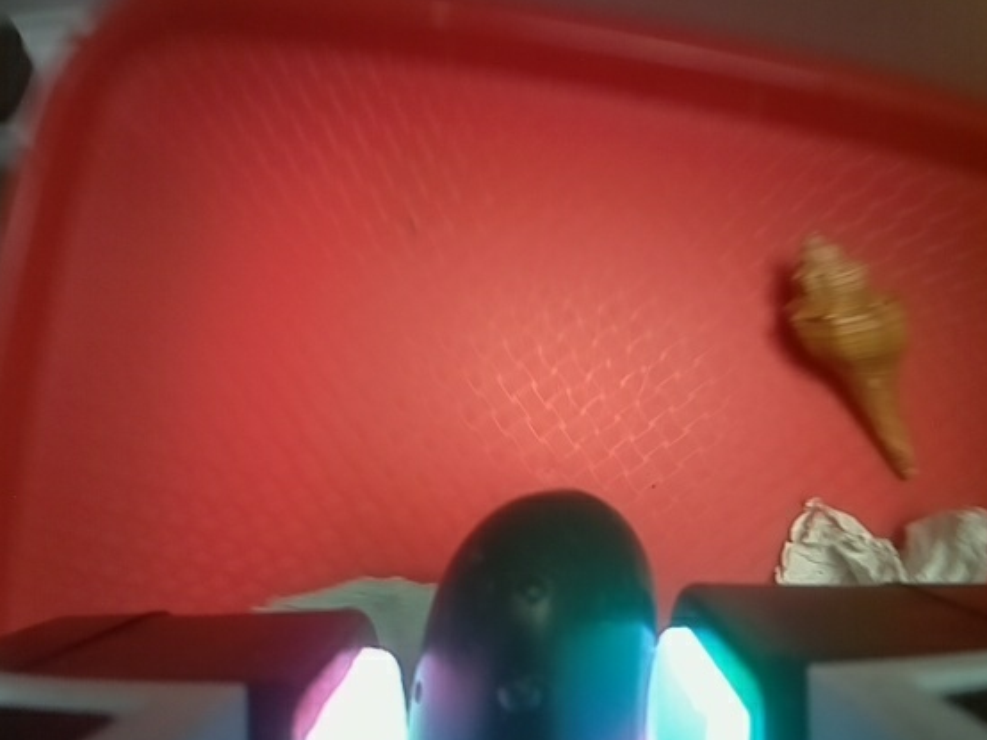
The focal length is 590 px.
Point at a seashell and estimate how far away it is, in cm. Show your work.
Location: (847, 327)
Edges: (835, 375), (906, 322)
Size in pixels = √((906 - 835)² + (375 - 322)²) = 89 px
Actual size ≈ 2.4 cm
Depth = focal length × actual size / size in pixels = 590 × 2.4 / 89 = 15.9 cm
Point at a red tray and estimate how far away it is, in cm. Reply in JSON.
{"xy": [364, 266], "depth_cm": 19.4}
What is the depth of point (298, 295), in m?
0.19
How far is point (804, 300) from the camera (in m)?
0.18
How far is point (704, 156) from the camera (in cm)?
19.3
